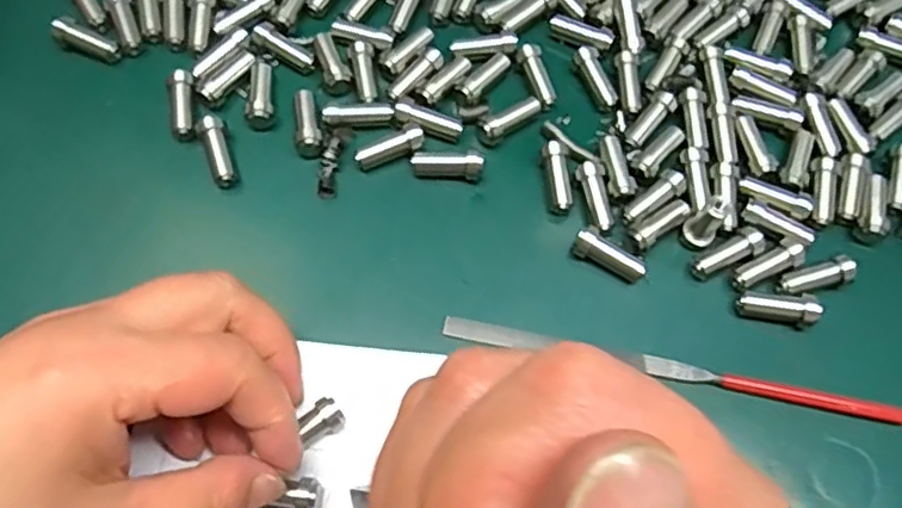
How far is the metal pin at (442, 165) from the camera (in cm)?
27.6
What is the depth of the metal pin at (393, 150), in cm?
27.8
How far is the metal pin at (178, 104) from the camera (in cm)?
28.3
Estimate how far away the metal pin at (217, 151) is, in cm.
27.6
